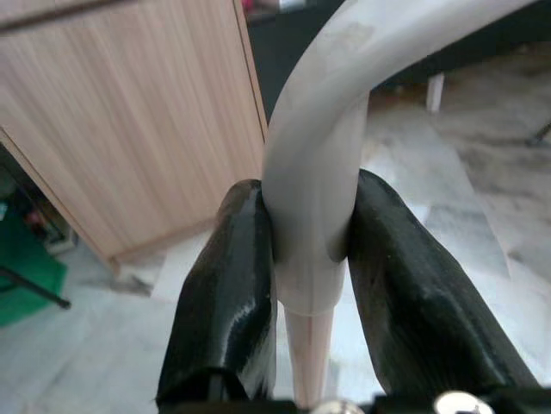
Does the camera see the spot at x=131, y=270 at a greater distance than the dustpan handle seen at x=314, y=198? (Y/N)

Y

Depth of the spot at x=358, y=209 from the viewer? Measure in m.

0.079m

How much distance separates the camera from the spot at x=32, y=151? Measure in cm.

78.2cm

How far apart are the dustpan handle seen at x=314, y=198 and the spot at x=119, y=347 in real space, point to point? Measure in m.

0.976m

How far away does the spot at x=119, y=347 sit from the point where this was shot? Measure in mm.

880mm

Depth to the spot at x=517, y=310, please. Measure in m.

0.842m

